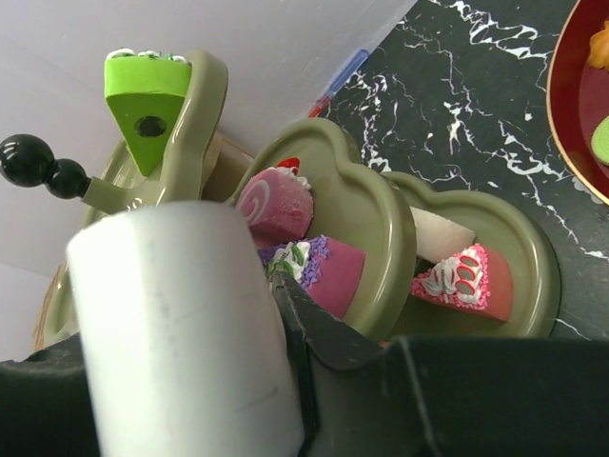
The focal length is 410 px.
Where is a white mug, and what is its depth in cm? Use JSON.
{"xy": [192, 383], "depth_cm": 7.2}
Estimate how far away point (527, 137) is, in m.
0.320
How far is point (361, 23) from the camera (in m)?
0.535
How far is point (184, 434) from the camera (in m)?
0.069
